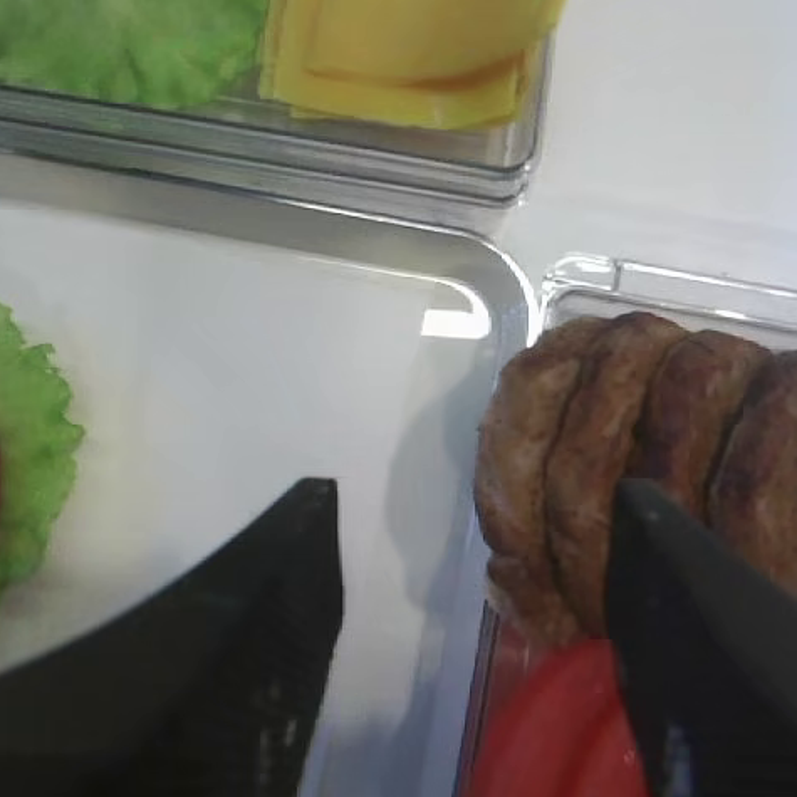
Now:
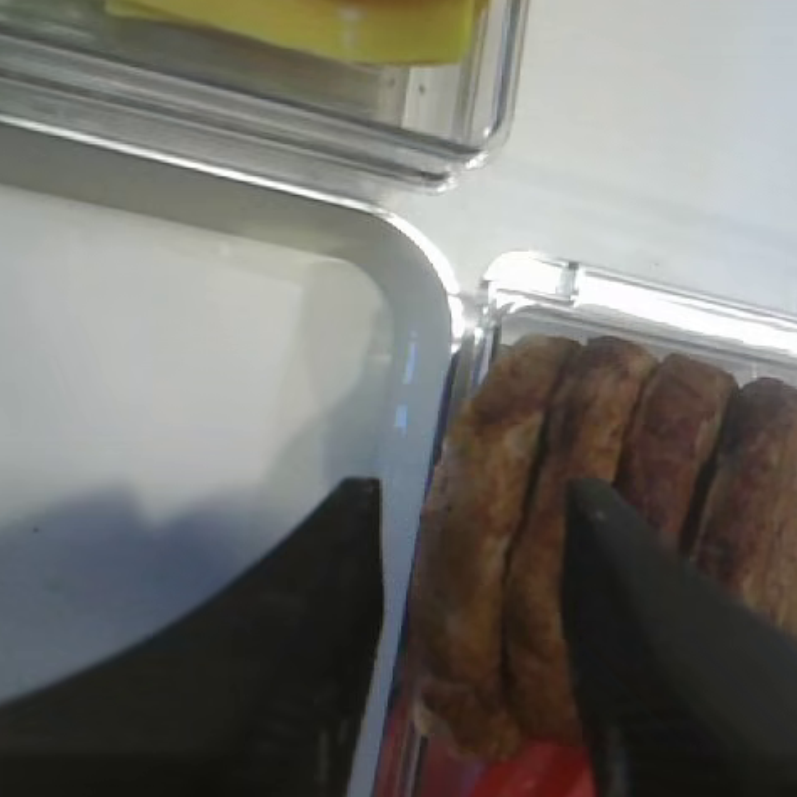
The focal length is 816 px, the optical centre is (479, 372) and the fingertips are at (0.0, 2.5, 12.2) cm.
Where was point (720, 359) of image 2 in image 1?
[760, 334]
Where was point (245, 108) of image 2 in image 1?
[371, 159]
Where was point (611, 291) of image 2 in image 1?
[652, 280]
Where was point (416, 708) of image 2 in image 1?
[486, 583]
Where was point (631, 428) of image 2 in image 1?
[654, 376]
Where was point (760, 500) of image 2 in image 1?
[774, 438]
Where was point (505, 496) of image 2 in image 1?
[539, 414]
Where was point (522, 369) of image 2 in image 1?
[567, 334]
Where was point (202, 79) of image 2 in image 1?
[344, 143]
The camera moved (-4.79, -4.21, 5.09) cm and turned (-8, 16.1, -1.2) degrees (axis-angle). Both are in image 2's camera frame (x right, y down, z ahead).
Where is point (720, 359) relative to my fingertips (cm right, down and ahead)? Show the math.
Same point in image 1: (760, 334)
Lens distortion: small
Without the rotation = (760, 334) rotated by (8, -16.1, 1.2) degrees = (524, 226)
Parallax in x = 524 - 720 = -196 px
Pixels from centre = 524 - 479 = 45 px
Depth = (focal length * move right - pixels from centre * move ahead) / parallax = (816 * (-4.79) - 45 * 5.09) / (-196) = (-3908.64 - 229.05) / (-196) = -4137.69 / (-196) = 21.1 cm
Right of the camera = (x - centre x) * depth / focal length = (720 - 479) * 21.1 / 816 = 6.2 cm
Down from the camera = (y - centre y) * depth / focal length = (359 - 372) * 21.1 / 816 = -0.3 cm
Offset = (right, down, depth) - fingertips = (6.2, -0.3, 21.1) - (0.0, 2.5, 12.2) = (6.2, -2.8, 8.9) cm
Between the fingers? no
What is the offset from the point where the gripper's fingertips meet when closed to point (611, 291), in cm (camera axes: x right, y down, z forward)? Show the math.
Same point in image 1: (652, 280)
Lens distortion: small
Without the rotation = (652, 280) rotated by (8, -16.1, 1.2) degrees = (424, 166)
Parallax in x = 424 - 611 = -187 px
Pixels from centre = 424 - 479 = -55 px
Depth = (focal length * move right - pixels from centre * move ahead) / parallax = (816 * (-4.79) - (-55) * 5.09) / (-187) = (-3908.64 - (-279.95)) / (-187) = -3628.69 / (-187) = 19.4 cm
Right of the camera = (x - centre x) * depth / focal length = (611 - 479) * 19.4 / 816 = 3.1 cm
Down from the camera = (y - centre y) * depth / focal length = (291 - 372) * 19.4 / 816 = -1.9 cm
Offset = (right, down, depth) - fingertips = (3.1, -1.9, 19.4) - (0.0, 2.5, 12.2) = (3.1, -4.4, 7.2) cm
Between the fingers? no
